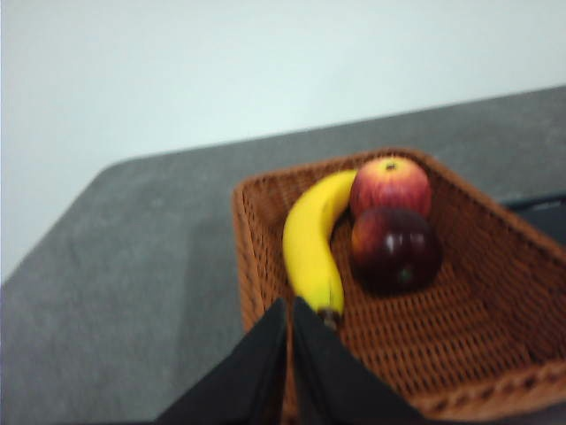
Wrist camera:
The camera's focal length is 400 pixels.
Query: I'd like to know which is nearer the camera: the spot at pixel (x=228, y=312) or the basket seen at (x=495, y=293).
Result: basket seen at (x=495, y=293)
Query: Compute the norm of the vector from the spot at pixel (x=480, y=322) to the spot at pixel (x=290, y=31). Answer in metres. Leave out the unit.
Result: 0.530
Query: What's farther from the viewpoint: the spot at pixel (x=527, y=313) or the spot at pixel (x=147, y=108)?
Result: spot at pixel (x=147, y=108)
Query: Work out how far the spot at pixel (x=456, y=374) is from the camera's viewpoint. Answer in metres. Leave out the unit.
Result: 0.239
